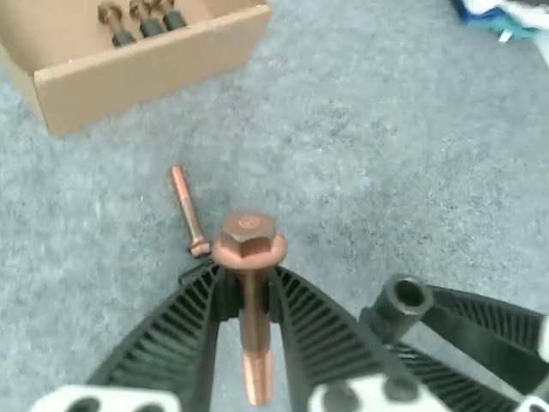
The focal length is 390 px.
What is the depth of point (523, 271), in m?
0.422
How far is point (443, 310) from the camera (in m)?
0.168
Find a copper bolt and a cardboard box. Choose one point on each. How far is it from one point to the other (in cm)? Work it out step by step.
Copper bolt: pixel (199, 248), depth ~ 28.3 cm
Cardboard box: pixel (60, 56), depth ~ 30.5 cm
Offset in the image plane ~ 18.7 cm
Depth offset = 30.5 - 28.3 = 2.2 cm
Total distance = sqrt(offset in the image plane**2 + depth offset**2) = sqrt(18.7**2 + 2.2**2) = 18.8 cm
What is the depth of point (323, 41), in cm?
42.1
